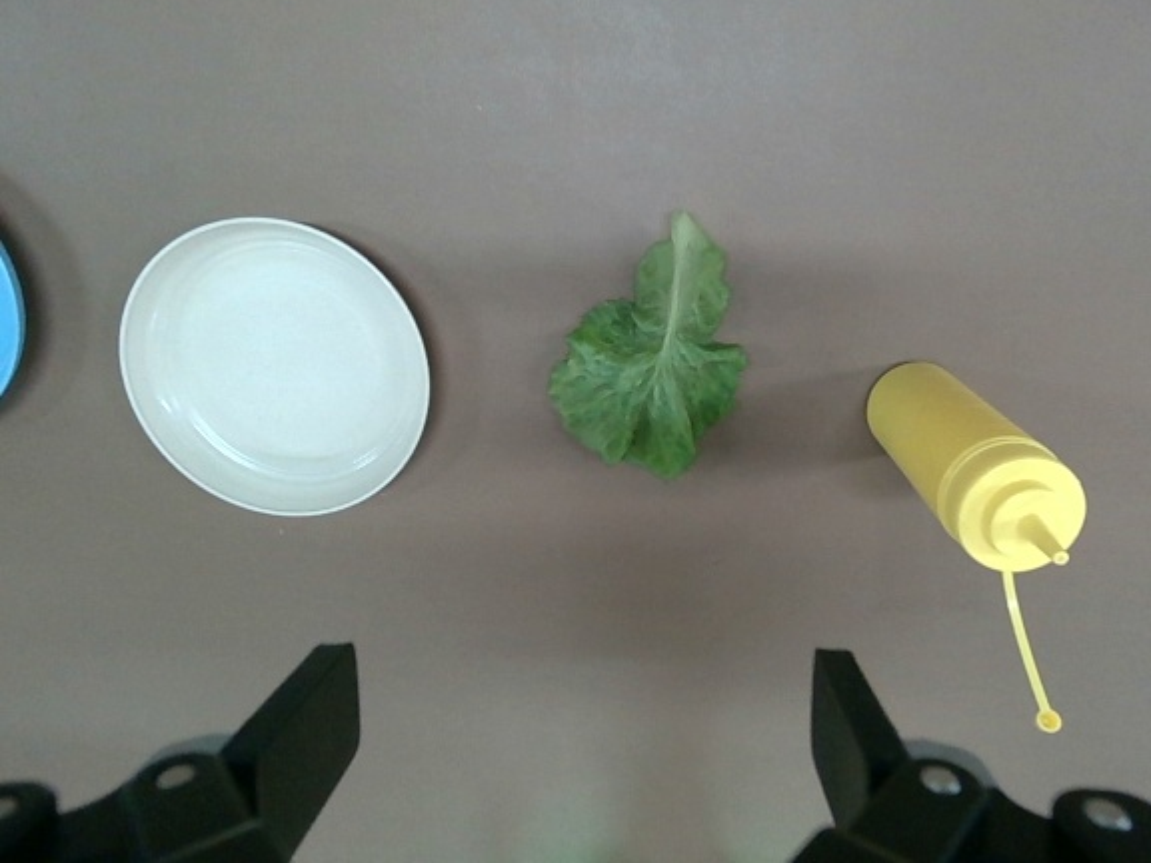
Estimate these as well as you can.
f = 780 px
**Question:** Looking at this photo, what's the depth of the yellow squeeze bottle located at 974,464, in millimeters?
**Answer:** About 368 millimeters.

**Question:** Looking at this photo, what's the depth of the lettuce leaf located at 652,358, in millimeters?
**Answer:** About 495 millimeters.

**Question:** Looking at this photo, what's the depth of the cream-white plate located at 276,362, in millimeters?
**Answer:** About 511 millimeters.

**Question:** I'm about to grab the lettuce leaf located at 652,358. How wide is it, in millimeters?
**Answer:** I'd estimate 140 millimeters.

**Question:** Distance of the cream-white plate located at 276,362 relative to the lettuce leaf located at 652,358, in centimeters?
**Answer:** Approximately 25.0 centimeters.

